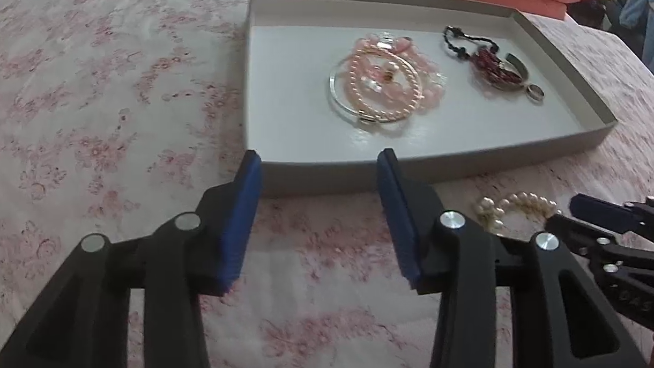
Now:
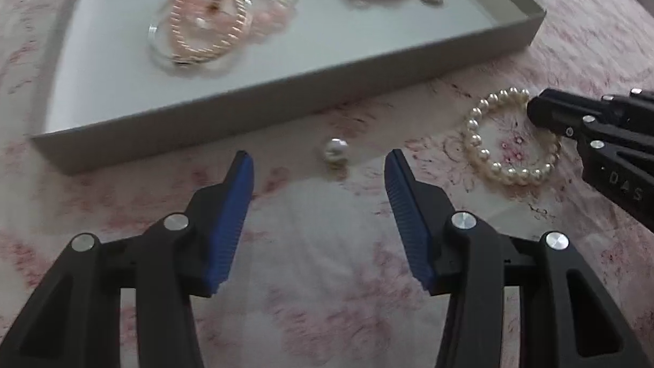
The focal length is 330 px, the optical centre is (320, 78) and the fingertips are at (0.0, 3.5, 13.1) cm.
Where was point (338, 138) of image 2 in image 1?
[487, 198]
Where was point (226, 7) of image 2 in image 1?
[398, 78]
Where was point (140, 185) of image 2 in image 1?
[333, 217]
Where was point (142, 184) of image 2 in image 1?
[335, 216]
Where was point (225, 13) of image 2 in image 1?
[398, 83]
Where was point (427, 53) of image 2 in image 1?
[539, 147]
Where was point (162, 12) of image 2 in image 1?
[338, 67]
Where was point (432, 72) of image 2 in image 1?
[538, 159]
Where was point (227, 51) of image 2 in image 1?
[404, 118]
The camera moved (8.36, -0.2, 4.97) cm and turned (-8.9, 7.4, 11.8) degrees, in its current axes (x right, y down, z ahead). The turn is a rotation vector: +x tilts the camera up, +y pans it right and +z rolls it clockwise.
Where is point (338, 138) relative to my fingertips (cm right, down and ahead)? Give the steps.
Same point in image 1: (487, 198)
Lens distortion: too large to triangulate
Depth ≈ 16.1 cm
Right of the camera = (x - centre x) × depth / focal length = (338 - 320) × 16.1 / 330 = 0.9 cm
Down from the camera = (y - centre y) × depth / focal length = (138 - 78) × 16.1 / 330 = 2.9 cm
Offset = (right, down, depth) - fingertips = (0.9, 2.9, 16.1) - (0.0, 3.5, 13.1) = (0.9, -0.6, 3.0) cm
If I closed now, would that point be between the fingertips? no
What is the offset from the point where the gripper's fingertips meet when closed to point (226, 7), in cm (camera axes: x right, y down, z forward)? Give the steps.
Same point in image 1: (398, 78)
Lens distortion: small
With the camera's turn undone = (398, 78) rotated by (8.9, -7.4, -11.8) degrees = (348, 16)
Disparity in x = 348 - 226 = 122 px
Pixels from centre = 348 - 320 = 28 px
Depth = (focal length × move right - pixels from centre × move ahead) / disparity = (330 × 8.36 - 28 × 4.97) / 122 = (2758.8 - 139.16) / 122 = 2619.64 / 122 = 21.5 cm
Right of the camera ≈ -6.4 cm
Down from the camera ≈ -4.8 cm
Offset = (right, down, depth) - fingertips = (-6.4, -4.8, 21.5) - (0.0, 3.5, 13.1) = (-6.4, -8.3, 8.4) cm
If I closed now, would that point be between the fingertips? no
